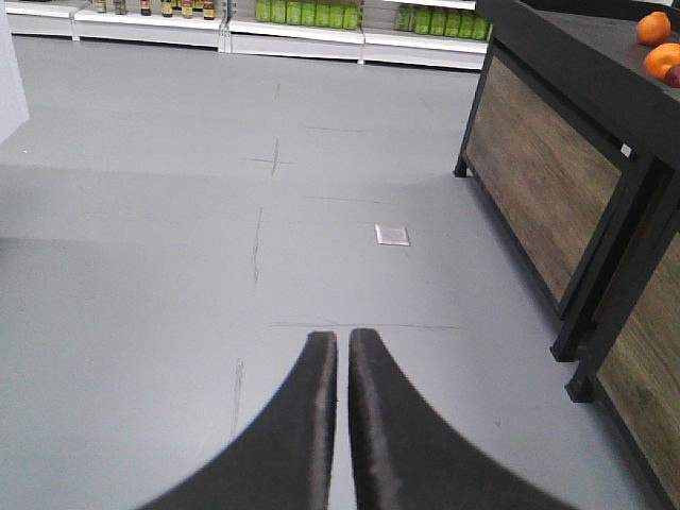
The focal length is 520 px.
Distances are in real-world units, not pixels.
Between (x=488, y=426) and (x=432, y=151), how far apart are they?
1.57 metres

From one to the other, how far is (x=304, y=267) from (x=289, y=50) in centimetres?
235.1

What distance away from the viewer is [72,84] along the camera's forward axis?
2808 mm

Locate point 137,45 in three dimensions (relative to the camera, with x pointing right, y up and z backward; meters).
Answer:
(-1.323, 1.274, -3.506)

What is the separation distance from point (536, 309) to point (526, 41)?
792 mm

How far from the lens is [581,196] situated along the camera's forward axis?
53.13 inches

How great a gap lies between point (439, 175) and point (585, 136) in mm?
1011

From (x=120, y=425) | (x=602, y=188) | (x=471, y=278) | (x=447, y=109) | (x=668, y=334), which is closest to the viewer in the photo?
(x=668, y=334)

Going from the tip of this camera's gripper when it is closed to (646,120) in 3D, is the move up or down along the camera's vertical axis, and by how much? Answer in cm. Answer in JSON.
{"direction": "up", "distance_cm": 25.7}

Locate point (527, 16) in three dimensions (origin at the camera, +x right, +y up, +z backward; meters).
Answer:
(0.542, 0.637, -1.525)

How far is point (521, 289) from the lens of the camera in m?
1.69

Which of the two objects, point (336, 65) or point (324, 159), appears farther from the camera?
point (336, 65)

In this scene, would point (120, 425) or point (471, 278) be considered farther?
point (471, 278)

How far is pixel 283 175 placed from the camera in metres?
2.19

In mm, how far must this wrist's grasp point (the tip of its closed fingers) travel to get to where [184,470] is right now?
1100

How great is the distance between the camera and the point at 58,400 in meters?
1.19

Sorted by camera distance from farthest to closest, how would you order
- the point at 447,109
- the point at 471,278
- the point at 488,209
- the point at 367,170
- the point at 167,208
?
the point at 447,109, the point at 367,170, the point at 488,209, the point at 167,208, the point at 471,278

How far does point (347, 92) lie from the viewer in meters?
3.14

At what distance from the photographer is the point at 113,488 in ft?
3.39

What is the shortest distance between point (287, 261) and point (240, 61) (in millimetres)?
2191

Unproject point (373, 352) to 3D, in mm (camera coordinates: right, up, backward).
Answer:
(7, -24, -108)

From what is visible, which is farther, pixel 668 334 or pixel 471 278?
pixel 471 278

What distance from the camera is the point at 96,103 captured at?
2.62m

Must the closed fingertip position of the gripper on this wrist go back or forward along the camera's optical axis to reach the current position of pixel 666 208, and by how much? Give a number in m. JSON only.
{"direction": "forward", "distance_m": 0.908}

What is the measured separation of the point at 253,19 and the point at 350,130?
158.1cm

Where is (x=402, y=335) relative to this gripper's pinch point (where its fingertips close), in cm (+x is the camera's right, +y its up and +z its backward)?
(17.7, -24.0, -134.2)

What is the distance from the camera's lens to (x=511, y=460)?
1.16 m
